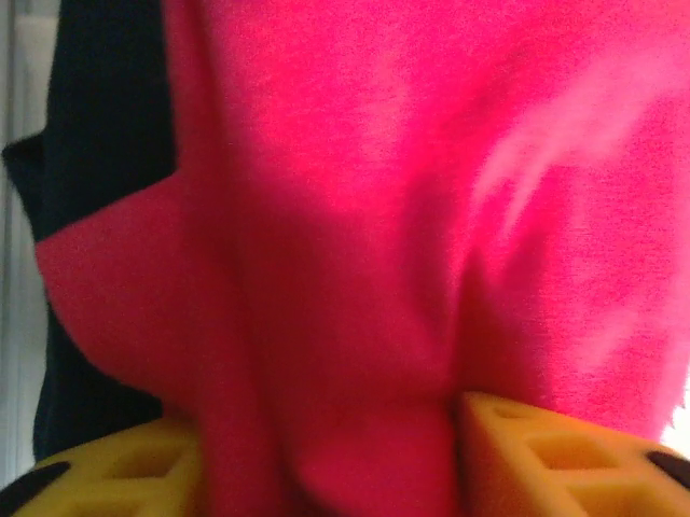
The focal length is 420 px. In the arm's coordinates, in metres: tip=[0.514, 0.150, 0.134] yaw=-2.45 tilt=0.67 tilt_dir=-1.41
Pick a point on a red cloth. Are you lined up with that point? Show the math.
Red cloth: pixel (425, 204)
Spot straight below the gripper: (356, 412)
Gap right in the image ≈ 0.004 m
Gap up in the image ≈ 0.042 m
Image right, in the arm's axes = (cos(yaw), sin(yaw)) = (cos(-2.45), sin(-2.45)) = (-0.770, -0.638)
Image up, in the arm's axes = (-sin(yaw), cos(yaw)) = (0.638, -0.770)
Move = gap right × image right + gap up × image up = 0.004 × (-0.770, -0.638) + 0.042 × (0.638, -0.770) = (0.024, -0.035) m
Target = tip + move = (0.514, 0.150) + (0.024, -0.035) = (0.538, 0.115) m
Length of the move = √(0.024² + (-0.035)²) = 0.042 m
Lined up (within 0.02 m)? 0.042 ≥ 0.02, so no
